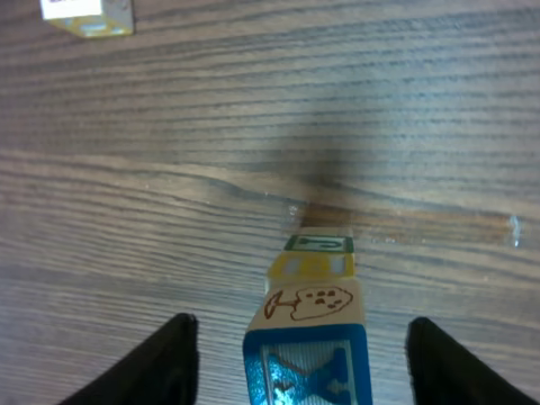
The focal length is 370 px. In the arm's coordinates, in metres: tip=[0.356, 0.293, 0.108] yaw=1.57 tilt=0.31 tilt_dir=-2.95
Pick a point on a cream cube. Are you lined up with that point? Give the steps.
Cream cube: pixel (96, 18)
Going straight down, the gripper lands at: (313, 334)
Error right in the image: about -0.115 m
Error up in the image: about 0.114 m
Image right, in the arm's axes = (cos(yaw), sin(yaw)) = (cos(1.57), sin(1.57)) = (0.001, 1.000)
Image up, in the arm's axes = (-sin(yaw), cos(yaw)) = (-1.000, 0.001)
Move = error right * image right + error up * image up = -0.115 * (0.001, 1.000) + 0.114 * (-1.000, 0.001) = (-0.114, -0.115) m
Goal = tip + move = (0.356, 0.293) + (-0.114, -0.115) = (0.242, 0.178) m
Distance to move = sqrt((-0.114)^2 + (-0.115)^2) = 0.162 m
Lined up (within 0.02 m)? 0.162 >= 0.02, so no
